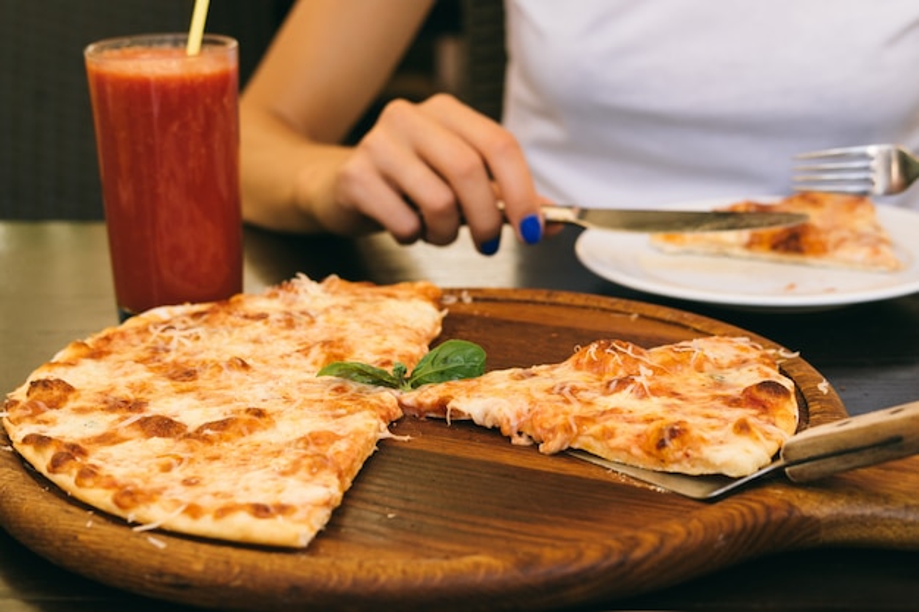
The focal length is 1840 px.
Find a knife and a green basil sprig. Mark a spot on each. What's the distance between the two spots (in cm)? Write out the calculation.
Knife: at (665, 219), depth ≈ 88.2 cm
Green basil sprig: at (423, 372), depth ≈ 72.5 cm
Offset across the image ≈ 13.2 cm
Depth offset = 88.2 − 72.5 = 15.7 cm
Distance = √(offset across the image² + depth offset²) = √(13.2² + 15.7²) = 20.5 cm
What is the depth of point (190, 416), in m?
0.687
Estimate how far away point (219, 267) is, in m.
0.860
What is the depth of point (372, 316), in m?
0.792
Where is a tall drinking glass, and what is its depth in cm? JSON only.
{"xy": [169, 166], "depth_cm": 83.4}
